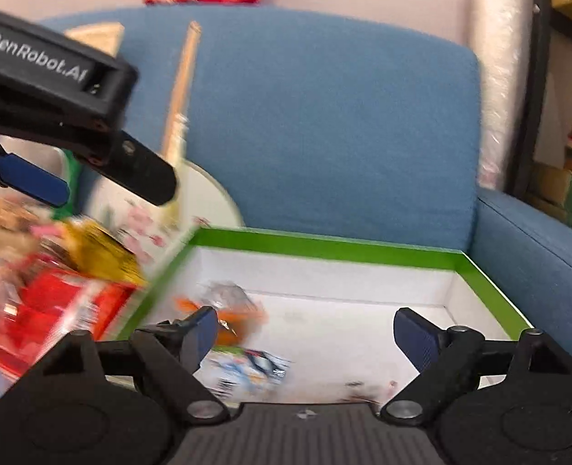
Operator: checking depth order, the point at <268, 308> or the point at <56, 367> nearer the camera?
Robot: The point at <56, 367>
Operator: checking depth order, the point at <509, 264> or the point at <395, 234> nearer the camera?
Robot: The point at <509, 264>
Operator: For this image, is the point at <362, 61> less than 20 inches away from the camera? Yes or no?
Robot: Yes
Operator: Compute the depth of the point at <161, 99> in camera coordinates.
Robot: 12 inches
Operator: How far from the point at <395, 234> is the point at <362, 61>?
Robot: 7 inches
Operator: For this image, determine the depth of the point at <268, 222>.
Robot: 12 inches
